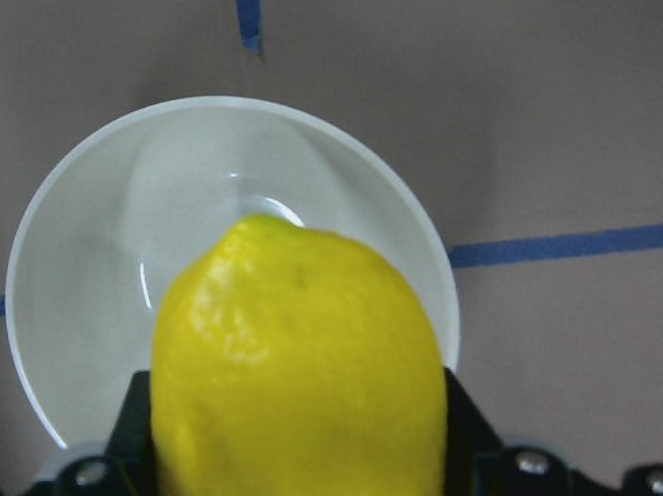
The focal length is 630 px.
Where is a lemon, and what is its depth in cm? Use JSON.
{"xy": [299, 379], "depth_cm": 11.4}
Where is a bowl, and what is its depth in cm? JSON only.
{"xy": [146, 193], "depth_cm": 26.6}
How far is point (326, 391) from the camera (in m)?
0.114
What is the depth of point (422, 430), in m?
0.122
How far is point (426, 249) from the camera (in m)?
0.196
